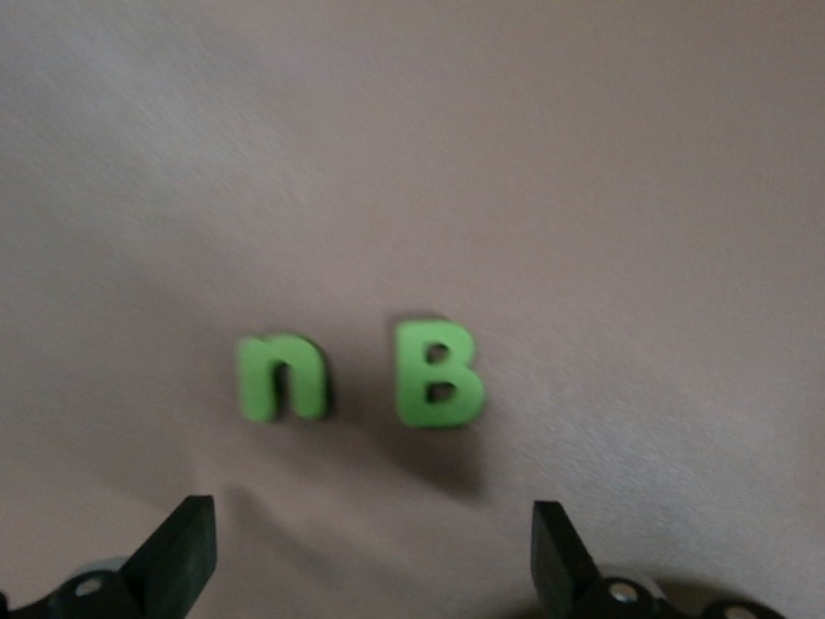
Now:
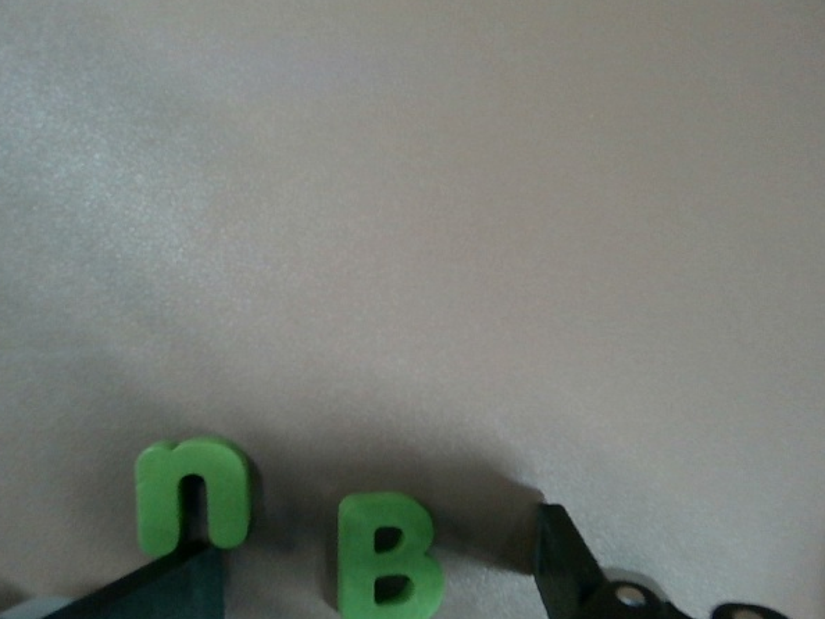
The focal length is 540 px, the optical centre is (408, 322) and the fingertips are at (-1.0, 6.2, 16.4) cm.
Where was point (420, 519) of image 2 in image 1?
[463, 339]
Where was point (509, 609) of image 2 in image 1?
[542, 421]
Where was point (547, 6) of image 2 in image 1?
out of view
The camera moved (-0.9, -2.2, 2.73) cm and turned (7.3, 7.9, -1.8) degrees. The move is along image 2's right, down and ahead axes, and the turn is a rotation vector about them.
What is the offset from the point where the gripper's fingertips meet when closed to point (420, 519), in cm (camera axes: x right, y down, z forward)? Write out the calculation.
Match in image 1: (463, 339)
Lens distortion: small
Corrected for the turn = (463, 339) rotated by (-7.3, -7.9, 1.8) degrees = (387, 409)
Parallax in y = 409 − 519 = -110 px
Pixels from centre = 409 − 322 = 87 px
Depth = (focal length × move down − pixels from centre × move ahead) ÷ parallax = (540 × (-2.2) − 87 × 2.73) ÷ (-110) = (-1188 − 237.51) ÷ (-110) = -1425.51 ÷ (-110) = 13.0 cm
Right of the camera = (x − centre x) × depth ÷ focal length = (420 − 408) × 13.0 ÷ 540 = 0.3 cm
Down from the camera = (y − centre y) × depth ÷ focal length = (519 − 322) × 13.0 ÷ 540 = 4.7 cm
Offset = (right, down, depth) − fingertips = (0.3, 4.7, 13.0) − (-1.0, 6.2, 16.4) = (1.3, -1.5, -3.4) cm
Between the fingers? maybe
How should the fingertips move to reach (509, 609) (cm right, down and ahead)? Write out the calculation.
Match in image 1: (542, 421)
Lens distortion: small
Corrected for the turn = (542, 421) rotated by (-7.3, -7.9, 1.8) degrees = (464, 494)
Parallax in y = 494 − 609 = -115 px
Pixels from centre = 494 − 322 = 172 px
Depth = (focal length × move down − pixels from centre × move ahead) ÷ parallax = (540 × (-2.2) − 172 × 2.73) ÷ (-115) = (-1188 − 469.56) ÷ (-115) = -1657.56 ÷ (-115) = 14.4 cm
Right of the camera = (x − centre x) × depth ÷ focal length = (509 − 408) × 14.4 ÷ 540 = 2.7 cm
Down from the camera = (y − centre y) × depth ÷ focal length = (609 − 322) × 14.4 ÷ 540 = 7.7 cm
Offset = (right, down, depth) − fingertips = (2.7, 7.7, 14.4) − (-1.0, 6.2, 16.4) = (3.7, 1.5, -2.0) cm
Between the fingers? maybe
